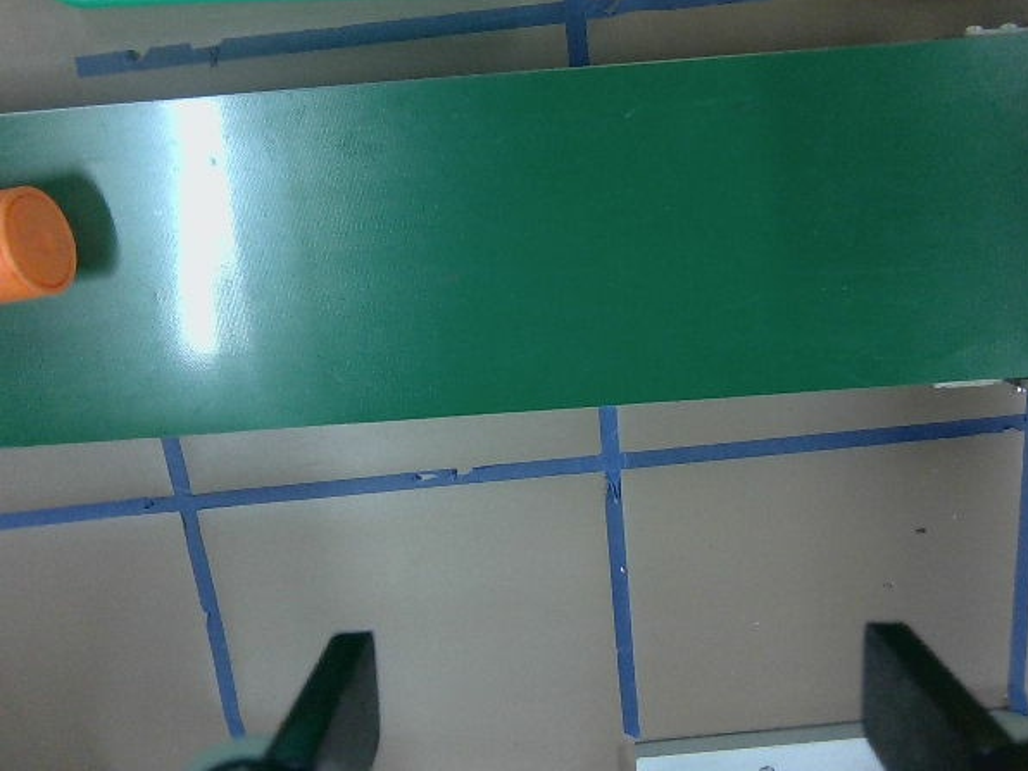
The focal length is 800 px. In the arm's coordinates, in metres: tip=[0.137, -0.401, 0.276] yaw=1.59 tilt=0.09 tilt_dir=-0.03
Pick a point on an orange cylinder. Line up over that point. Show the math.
Orange cylinder: pixel (37, 235)
Spot straight below the gripper: (583, 393)
Error right in the picture ≈ -0.226 m
Error up in the picture ≈ 0.077 m
Picture right, in the arm's axes = (cos(yaw), sin(yaw)) = (cos(1.59), sin(1.59)) = (-0.019, 1.000)
Picture up, in the arm's axes = (-sin(yaw), cos(yaw)) = (-1.000, -0.019)
Move = error right × picture right + error up × picture up = -0.226 × (-0.019, 1.000) + 0.077 × (-1.000, -0.019) = (-0.073, -0.227) m
Goal = tip + move = (0.137, -0.401) + (-0.073, -0.227) = (0.064, -0.628) m
Distance to move = √((-0.073)² + (-0.227)²) = 0.238 m
Lined up to begin with (within 0.02 m)? 0.238 ≥ 0.02, so no
